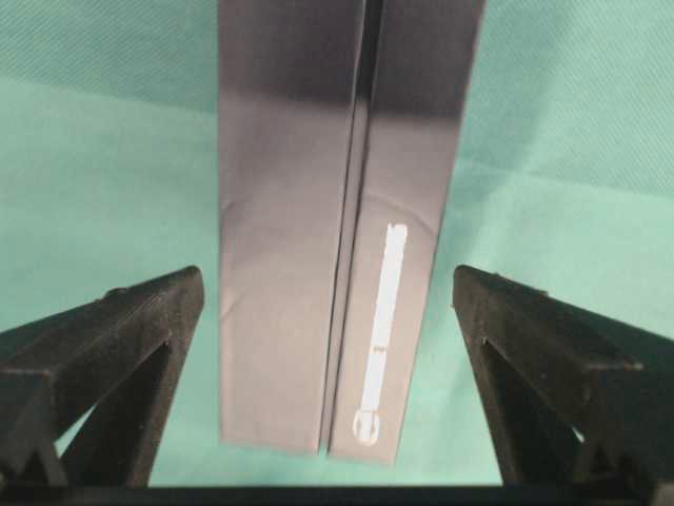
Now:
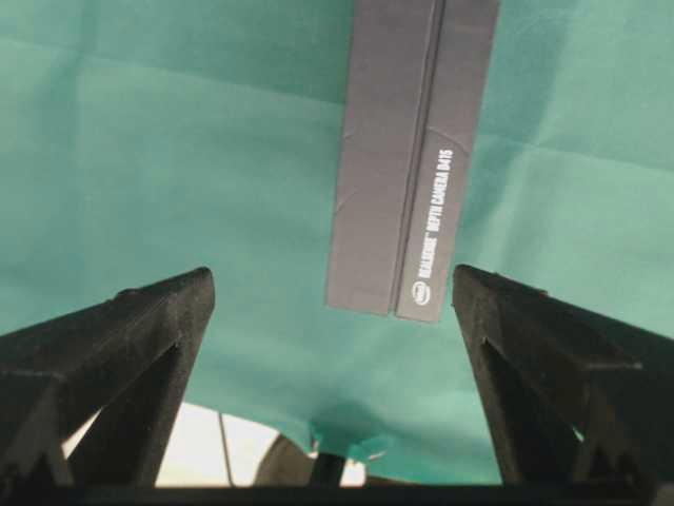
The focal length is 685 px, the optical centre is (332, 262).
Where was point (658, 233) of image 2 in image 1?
out of view
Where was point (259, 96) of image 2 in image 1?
[115, 107]
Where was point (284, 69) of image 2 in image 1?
[149, 66]
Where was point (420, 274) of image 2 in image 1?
[364, 403]
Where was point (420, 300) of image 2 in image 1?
[365, 440]
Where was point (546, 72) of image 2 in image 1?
[539, 68]
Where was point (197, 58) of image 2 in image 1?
[14, 52]
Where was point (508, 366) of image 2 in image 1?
on the gripper
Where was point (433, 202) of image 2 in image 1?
[379, 305]
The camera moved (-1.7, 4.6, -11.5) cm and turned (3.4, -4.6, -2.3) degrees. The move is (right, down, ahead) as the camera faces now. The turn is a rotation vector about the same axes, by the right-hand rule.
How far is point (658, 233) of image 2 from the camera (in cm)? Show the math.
Same point in image 1: out of view, so can't triangulate
Depth ≈ 36.1 cm
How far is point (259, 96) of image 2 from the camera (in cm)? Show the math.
Same point in image 1: (115, 107)
Lens distortion: small
With the camera's turn undone = (115, 107) rotated by (-3.4, 4.6, 2.3) degrees = (182, 145)
Parallax in x = 182 - 259 = -77 px
Pixels from centre = 182 - 332 = -150 px
Depth = (focal length * move right - pixels from centre * move ahead) / parallax = (685 * (-1.7) - (-150) * (-11.5)) / (-77) = (-1164.5 - 1725) / (-77) = -2889.5 / (-77) = 37.5 cm
